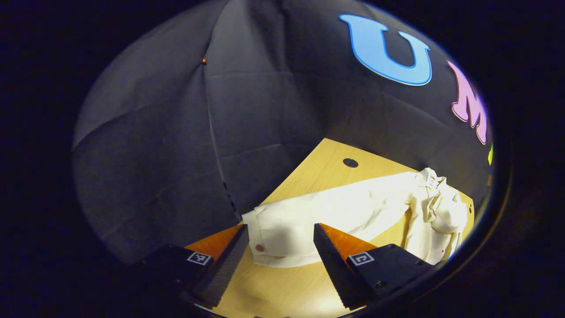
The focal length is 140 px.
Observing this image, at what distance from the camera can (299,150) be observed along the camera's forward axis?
67.8cm

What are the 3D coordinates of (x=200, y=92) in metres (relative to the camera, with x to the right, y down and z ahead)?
(-0.279, -0.268, 0.368)

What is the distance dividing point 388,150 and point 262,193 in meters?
0.637

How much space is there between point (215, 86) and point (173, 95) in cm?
15.6

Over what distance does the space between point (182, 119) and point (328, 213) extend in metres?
0.528

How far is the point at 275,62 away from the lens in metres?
0.413

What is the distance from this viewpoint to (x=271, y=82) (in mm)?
473

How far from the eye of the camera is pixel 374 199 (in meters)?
0.300

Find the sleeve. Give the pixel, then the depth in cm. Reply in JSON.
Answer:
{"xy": [335, 212], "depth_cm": 27.4}

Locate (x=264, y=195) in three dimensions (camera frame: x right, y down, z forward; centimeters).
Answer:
(-9.6, 20.0, 72.3)

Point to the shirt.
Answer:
(437, 212)

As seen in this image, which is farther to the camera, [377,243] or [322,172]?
[322,172]

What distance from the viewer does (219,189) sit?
55.3cm

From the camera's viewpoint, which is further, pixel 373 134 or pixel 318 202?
pixel 373 134

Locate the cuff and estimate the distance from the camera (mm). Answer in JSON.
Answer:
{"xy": [256, 236], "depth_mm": 215}

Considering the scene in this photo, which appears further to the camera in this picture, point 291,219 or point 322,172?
point 322,172

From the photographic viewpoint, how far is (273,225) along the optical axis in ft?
0.765

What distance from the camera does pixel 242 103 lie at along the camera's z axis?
476mm

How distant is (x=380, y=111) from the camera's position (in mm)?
374

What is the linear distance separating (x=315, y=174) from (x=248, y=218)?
0.247 metres
